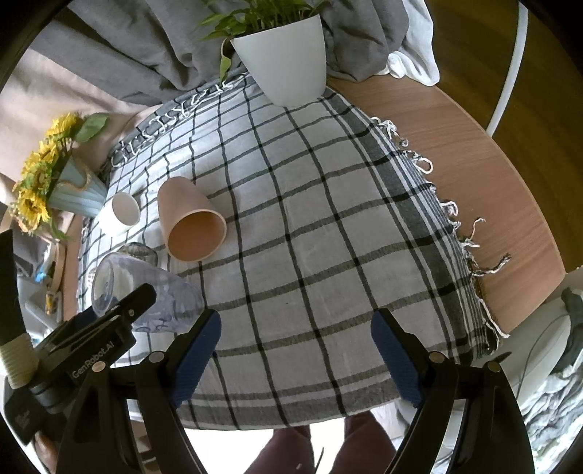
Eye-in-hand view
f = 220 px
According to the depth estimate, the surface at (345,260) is 22.3 cm from the camera.
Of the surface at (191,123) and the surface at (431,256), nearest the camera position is the surface at (431,256).
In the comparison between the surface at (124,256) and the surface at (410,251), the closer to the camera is the surface at (124,256).
